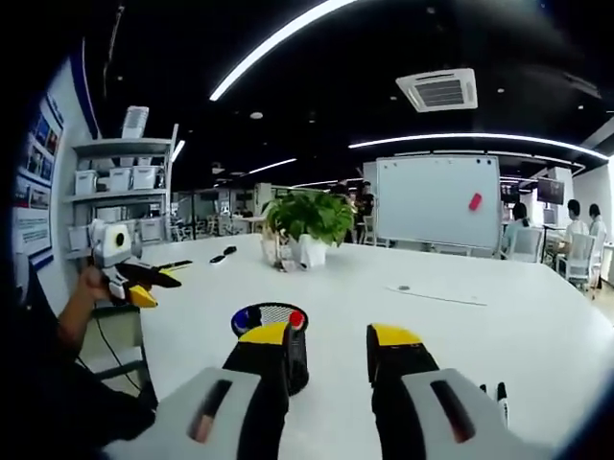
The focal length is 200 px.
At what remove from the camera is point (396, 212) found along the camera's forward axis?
1374 mm

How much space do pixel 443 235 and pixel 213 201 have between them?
580.5 cm

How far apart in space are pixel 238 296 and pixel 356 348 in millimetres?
344

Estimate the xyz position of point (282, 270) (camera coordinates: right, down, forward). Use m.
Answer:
(-0.145, 0.135, 0.731)

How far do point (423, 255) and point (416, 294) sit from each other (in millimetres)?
552

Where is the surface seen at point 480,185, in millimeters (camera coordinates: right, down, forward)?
(997, -308, 960)

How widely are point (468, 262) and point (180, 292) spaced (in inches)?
44.68

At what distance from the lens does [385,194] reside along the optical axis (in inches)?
55.77

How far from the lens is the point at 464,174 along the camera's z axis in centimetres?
102.2

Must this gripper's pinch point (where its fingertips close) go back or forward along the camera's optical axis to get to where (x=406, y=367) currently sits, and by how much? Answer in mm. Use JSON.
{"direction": "back", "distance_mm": 63}

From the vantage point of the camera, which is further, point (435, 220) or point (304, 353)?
point (435, 220)

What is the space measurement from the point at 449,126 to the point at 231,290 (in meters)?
4.053

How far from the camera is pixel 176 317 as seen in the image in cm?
33.1

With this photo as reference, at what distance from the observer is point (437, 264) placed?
76.4 cm

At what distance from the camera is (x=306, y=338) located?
321 mm

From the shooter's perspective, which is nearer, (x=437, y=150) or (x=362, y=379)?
(x=362, y=379)

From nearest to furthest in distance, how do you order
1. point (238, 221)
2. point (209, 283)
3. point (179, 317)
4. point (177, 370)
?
1. point (177, 370)
2. point (179, 317)
3. point (209, 283)
4. point (238, 221)

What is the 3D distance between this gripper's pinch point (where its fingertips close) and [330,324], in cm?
27.3

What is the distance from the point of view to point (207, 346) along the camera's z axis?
264mm

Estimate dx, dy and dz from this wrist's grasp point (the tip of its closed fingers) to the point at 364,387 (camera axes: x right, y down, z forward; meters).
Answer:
(0.043, 0.141, 0.073)

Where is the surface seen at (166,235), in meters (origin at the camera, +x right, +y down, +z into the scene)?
(-1.703, 0.011, 1.739)

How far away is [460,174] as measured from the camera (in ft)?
3.424

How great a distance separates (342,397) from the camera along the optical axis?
18.6 centimetres

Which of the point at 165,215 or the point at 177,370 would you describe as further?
the point at 165,215

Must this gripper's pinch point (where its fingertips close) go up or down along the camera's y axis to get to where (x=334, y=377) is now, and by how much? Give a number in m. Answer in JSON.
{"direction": "down", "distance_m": 0.139}

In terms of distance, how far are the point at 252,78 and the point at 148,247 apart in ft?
7.824

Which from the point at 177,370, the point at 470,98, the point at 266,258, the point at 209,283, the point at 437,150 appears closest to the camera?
the point at 177,370
